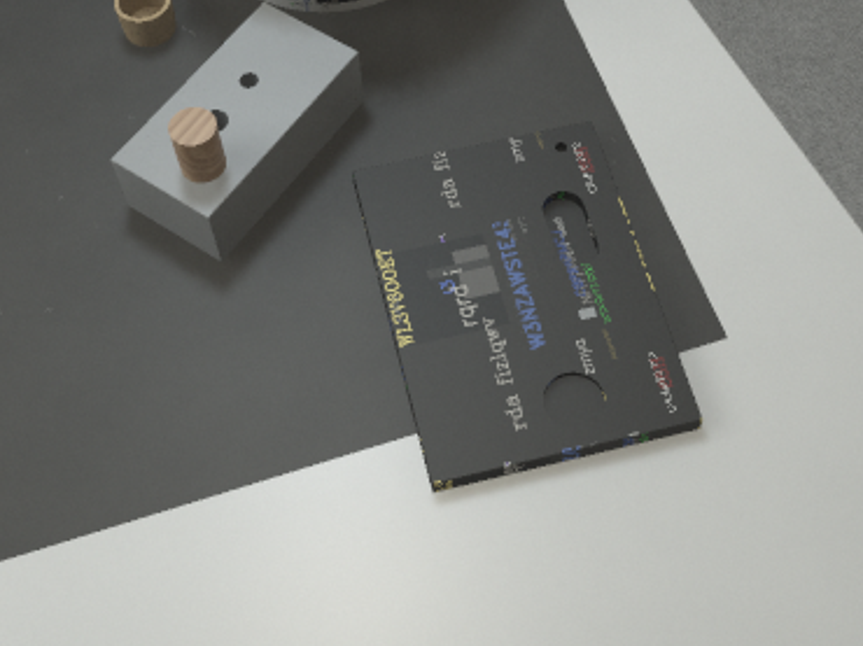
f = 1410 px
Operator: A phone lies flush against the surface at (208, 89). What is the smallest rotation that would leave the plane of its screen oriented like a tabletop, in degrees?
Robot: 0°.
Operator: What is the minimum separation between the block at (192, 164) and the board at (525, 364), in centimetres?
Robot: 3 cm.
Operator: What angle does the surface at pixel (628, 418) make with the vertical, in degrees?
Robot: 90°.
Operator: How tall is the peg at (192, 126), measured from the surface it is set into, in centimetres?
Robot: 4 cm.
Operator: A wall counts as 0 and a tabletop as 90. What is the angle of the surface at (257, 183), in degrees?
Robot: 1°.
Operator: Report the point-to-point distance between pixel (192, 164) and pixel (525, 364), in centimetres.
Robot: 21 cm.
